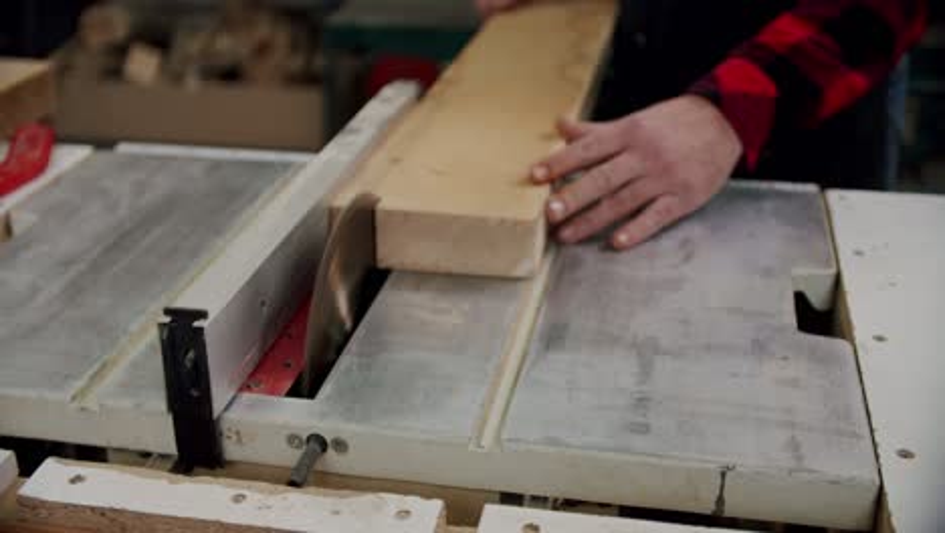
Which one's further back, the saw blade or the cardboard box?
=> the cardboard box
distance from camera to the metal clamp? Roughly is fine. Don't use digits.
=> one hundred nineteen centimetres
quick check: point x=873, y=17 or point x=112, y=427 closer to cam?
=> point x=112, y=427
Looking at this photo, what's the depth of point x=814, y=291? Roughly is fine. Don't use digits.
=> one hundred forty-one centimetres
Range to point x=703, y=422? Roughly is fine. Don't use digits.
=> one hundred nineteen centimetres
Can you estimate how far the metal clamp located at x=190, y=388 is from the saw blade located at x=340, y=289? Roughly is fine. Don't use digits.
=> eighteen centimetres
Quick check: how far is the cardboard box located at x=190, y=114 from point x=873, y=17? Roughly is fine. Don't use digits.
=> one hundred seventy-seven centimetres
